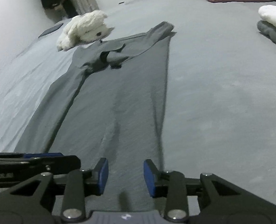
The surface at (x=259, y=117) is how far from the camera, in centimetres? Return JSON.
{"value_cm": 19.6}
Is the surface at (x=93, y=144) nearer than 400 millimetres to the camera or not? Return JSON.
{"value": true}
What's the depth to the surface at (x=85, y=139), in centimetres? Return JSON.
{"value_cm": 25.6}
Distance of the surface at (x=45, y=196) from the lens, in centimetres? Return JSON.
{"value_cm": 6.3}
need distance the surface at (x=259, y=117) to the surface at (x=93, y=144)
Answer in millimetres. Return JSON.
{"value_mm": 233}
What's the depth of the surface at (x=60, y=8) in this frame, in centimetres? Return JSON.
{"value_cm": 215.9}
